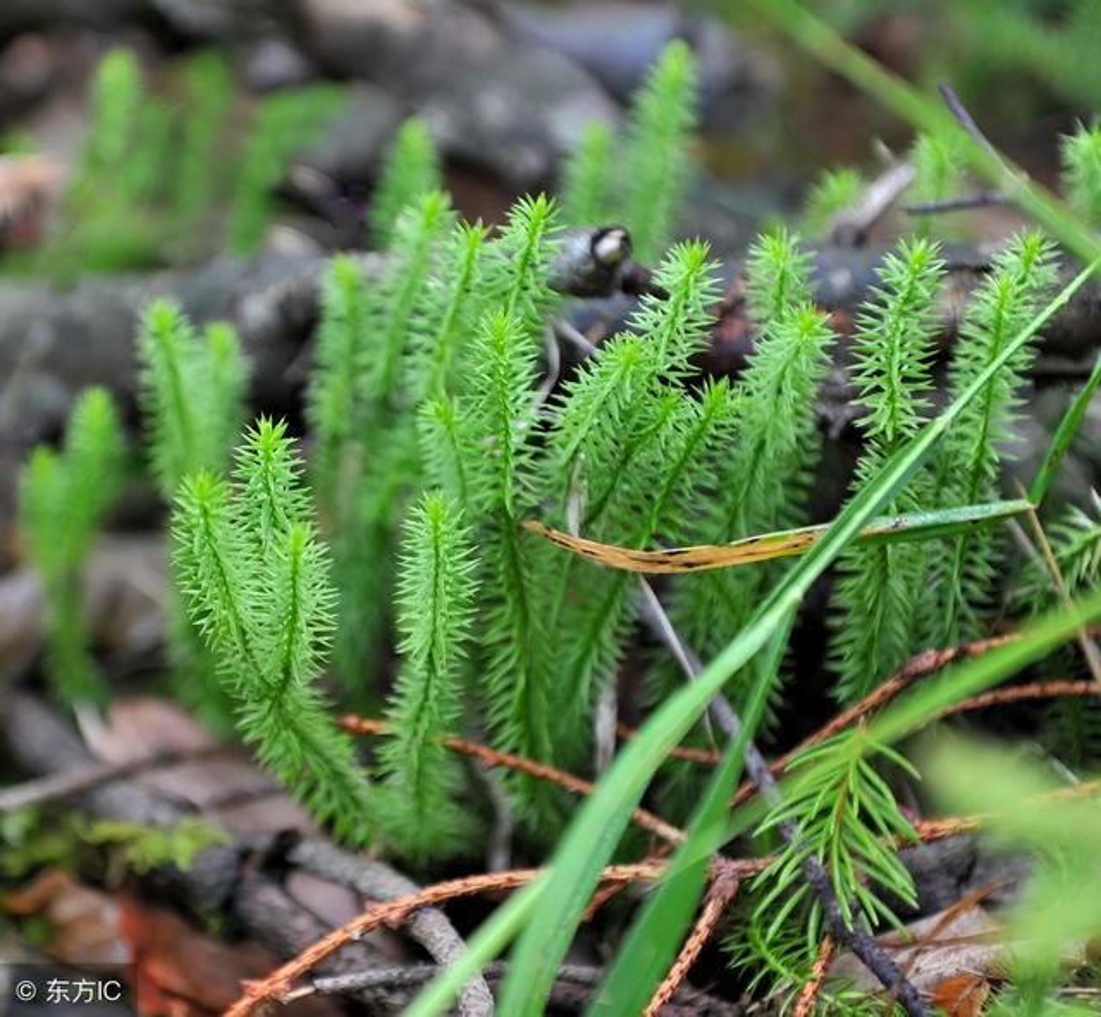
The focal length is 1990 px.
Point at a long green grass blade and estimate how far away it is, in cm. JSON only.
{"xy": [785, 539], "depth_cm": 36.9}
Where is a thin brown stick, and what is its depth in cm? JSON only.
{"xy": [523, 766], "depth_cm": 39.7}
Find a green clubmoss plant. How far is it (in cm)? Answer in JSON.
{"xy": [71, 536], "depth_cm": 47.4}
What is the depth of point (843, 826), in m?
0.367
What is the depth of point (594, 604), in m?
0.399
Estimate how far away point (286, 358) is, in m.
0.496
